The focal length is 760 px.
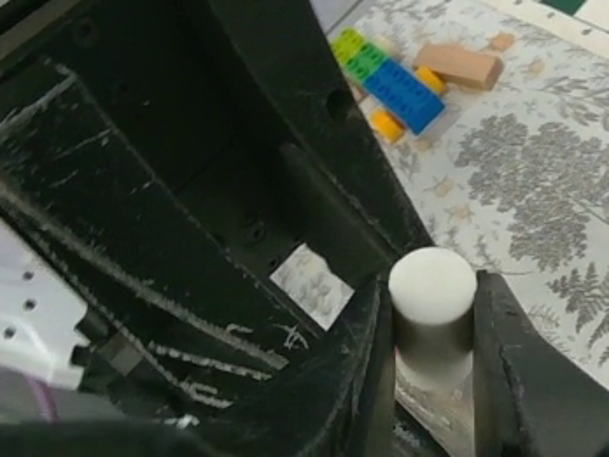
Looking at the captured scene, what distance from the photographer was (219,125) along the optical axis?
17.5 cm

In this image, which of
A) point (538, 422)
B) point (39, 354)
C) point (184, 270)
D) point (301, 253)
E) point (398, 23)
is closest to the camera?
point (538, 422)

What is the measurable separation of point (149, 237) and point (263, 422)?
75 mm

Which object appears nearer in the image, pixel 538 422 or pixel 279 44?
pixel 538 422

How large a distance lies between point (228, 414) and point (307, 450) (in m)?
0.02

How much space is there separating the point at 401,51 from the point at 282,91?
1.683ft

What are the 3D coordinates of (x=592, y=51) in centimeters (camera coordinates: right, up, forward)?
(21.4, 13.2, 53.2)

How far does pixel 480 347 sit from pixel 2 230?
2.417 ft

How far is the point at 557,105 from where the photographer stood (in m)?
0.53

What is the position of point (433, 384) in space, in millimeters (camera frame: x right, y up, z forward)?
(25, -30, 147)

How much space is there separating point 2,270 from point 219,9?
36.0 centimetres

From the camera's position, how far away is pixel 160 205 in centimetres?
14.7

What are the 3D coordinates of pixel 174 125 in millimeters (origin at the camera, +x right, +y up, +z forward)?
(-27, 22, 167)

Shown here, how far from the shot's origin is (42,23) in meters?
0.14

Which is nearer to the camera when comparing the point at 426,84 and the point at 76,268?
the point at 76,268

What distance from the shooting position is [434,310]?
0.13m

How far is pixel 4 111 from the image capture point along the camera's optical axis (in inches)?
5.18

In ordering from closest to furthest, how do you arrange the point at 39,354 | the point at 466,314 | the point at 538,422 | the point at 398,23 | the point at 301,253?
1. the point at 538,422
2. the point at 466,314
3. the point at 39,354
4. the point at 301,253
5. the point at 398,23

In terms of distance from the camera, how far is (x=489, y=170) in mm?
541

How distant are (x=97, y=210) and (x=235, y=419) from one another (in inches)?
2.81

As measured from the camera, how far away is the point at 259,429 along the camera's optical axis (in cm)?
7.6

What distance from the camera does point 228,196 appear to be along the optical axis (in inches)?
7.41

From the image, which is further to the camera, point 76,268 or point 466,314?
point 76,268
